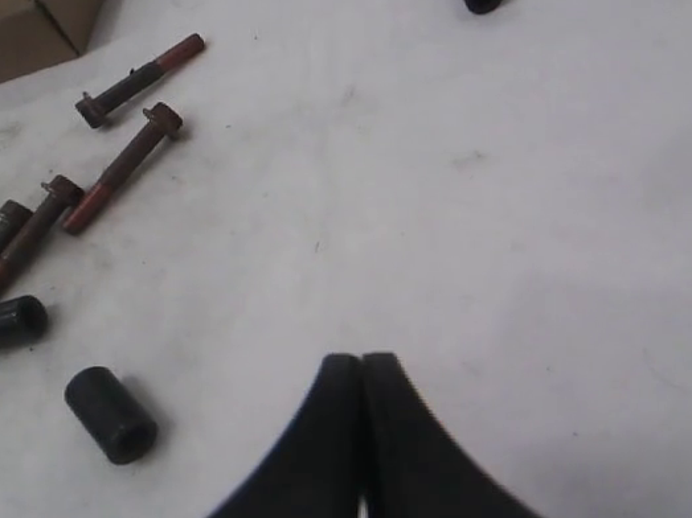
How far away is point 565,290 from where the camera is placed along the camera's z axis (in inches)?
7.94

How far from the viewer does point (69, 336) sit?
0.847 ft

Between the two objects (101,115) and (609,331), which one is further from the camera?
(101,115)

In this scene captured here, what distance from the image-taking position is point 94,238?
0.283 metres

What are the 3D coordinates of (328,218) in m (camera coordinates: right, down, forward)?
(-0.007, -0.015, 0.247)

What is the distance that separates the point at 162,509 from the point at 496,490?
6.27 inches

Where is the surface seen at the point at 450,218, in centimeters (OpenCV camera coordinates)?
(3.7, -1.4, 22.9)

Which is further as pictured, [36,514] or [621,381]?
[36,514]

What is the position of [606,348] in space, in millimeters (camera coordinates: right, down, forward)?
(75, 26, 189)

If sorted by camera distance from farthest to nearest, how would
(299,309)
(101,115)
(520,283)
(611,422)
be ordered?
(101,115) → (299,309) → (520,283) → (611,422)

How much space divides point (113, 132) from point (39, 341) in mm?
111

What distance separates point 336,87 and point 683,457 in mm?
195

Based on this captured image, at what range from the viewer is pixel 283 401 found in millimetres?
213

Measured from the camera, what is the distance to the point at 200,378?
0.228 m

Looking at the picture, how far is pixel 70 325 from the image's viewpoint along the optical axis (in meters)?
0.261

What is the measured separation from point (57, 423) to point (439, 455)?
0.194 metres

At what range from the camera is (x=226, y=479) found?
0.675 ft

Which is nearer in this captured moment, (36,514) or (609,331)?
(609,331)

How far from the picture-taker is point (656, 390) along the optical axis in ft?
0.586

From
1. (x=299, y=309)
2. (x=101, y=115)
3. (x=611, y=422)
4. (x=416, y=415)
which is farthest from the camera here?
(x=101, y=115)

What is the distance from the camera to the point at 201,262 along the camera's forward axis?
25.6cm

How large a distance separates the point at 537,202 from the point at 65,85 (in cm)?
26.9
